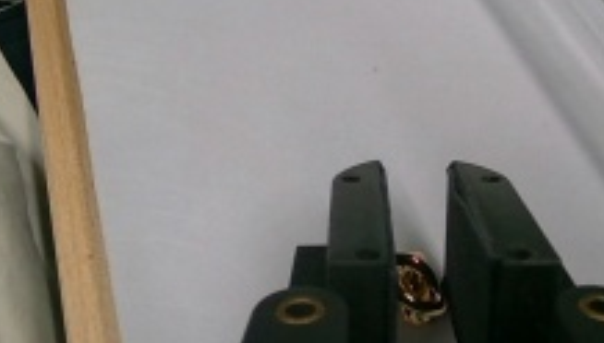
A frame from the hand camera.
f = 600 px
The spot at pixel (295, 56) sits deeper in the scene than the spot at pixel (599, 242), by 3.7 centimetres.
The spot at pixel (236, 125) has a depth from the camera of 13.9 centimetres.
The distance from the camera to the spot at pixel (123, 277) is 12.4 centimetres.
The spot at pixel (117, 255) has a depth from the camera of 12.6 centimetres.
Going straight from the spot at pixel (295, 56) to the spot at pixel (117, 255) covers 6.1 centimetres.
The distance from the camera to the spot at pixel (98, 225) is 13.2 centimetres.
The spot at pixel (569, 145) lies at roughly 12.3 centimetres from the camera.
